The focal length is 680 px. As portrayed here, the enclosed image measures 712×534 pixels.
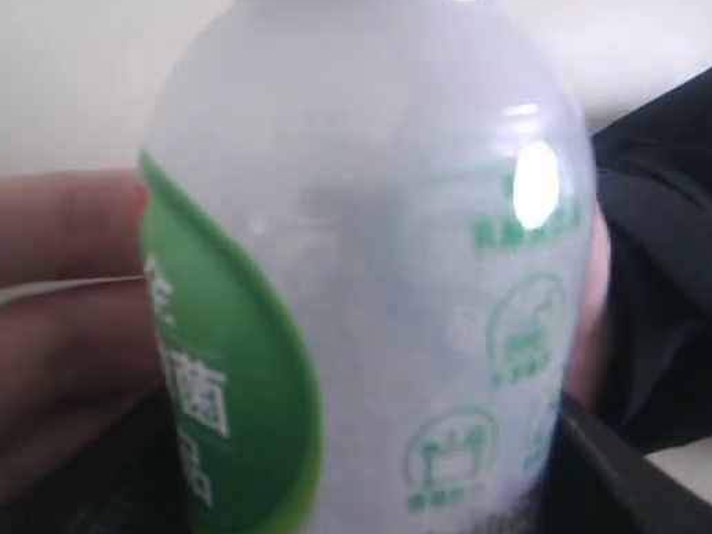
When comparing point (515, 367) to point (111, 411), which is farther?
point (111, 411)

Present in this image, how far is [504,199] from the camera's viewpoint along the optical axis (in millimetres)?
74

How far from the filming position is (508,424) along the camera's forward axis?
8.4cm

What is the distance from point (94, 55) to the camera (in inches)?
7.48

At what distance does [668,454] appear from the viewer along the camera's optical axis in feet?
1.005

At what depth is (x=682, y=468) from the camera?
0.311 m

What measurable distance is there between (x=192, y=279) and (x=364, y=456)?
29mm

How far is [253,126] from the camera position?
0.074 metres

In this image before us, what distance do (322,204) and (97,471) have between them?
0.044 m

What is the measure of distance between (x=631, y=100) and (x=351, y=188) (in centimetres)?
26.4

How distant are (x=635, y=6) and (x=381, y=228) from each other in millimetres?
282

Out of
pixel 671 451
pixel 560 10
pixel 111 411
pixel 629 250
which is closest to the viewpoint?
pixel 111 411

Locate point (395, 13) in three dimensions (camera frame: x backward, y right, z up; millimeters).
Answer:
(-75, 4, 28)

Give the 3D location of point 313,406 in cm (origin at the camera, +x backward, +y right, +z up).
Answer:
(-7.7, -0.5, -1.6)

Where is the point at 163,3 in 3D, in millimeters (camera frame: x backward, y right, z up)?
(-199, -56, 77)

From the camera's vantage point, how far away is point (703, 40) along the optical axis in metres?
0.321

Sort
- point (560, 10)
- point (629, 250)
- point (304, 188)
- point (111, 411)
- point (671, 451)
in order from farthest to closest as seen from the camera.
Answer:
point (671, 451), point (560, 10), point (629, 250), point (111, 411), point (304, 188)

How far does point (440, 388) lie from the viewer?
7.8 cm

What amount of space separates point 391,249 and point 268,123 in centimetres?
1.9

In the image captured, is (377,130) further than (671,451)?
No

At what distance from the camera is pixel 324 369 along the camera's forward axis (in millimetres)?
75

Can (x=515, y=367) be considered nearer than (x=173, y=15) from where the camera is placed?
Yes
